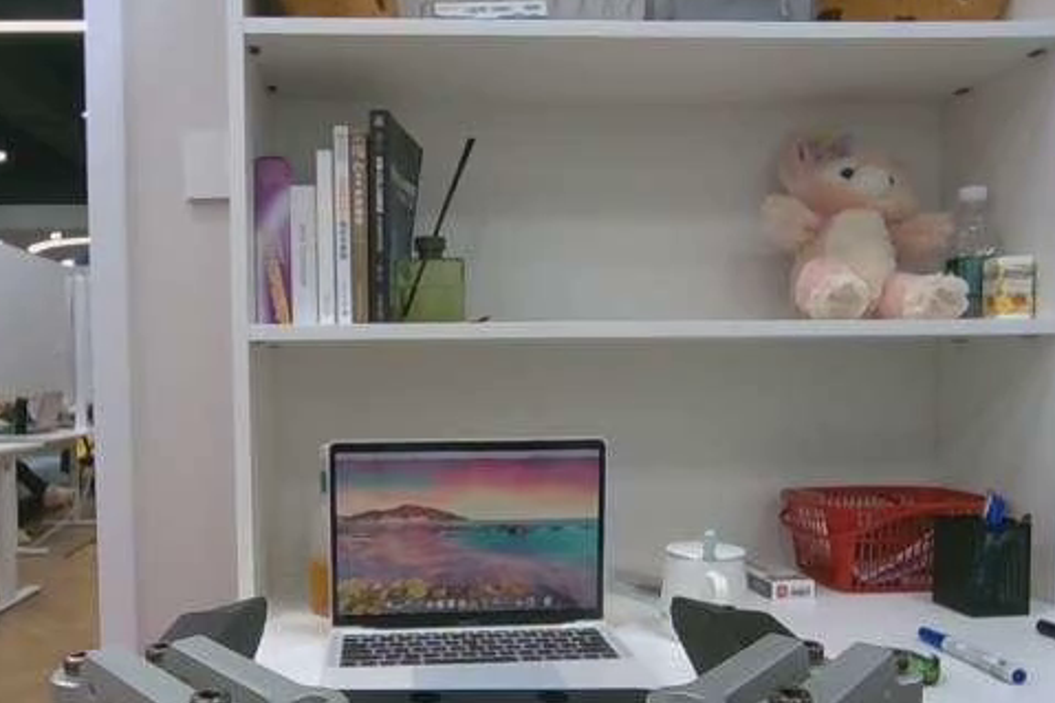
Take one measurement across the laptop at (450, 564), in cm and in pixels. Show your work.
Physical size ~ 30.0 cm
Edge pixels: (331, 564), (604, 564)
Size in pixels = 604 - 331 = 273 px
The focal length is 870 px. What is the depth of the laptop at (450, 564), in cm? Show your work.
Distance = focal length * physical size / size in pixels = 870 * 30.0 / 273 = 95.6 cm
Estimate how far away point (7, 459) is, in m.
3.879
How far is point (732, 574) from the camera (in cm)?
90.9
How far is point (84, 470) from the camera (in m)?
6.003
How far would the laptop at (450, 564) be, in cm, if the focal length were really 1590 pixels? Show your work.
Distance = focal length * physical size / size in pixels = 1590 * 30.0 / 273 = 174.7 cm
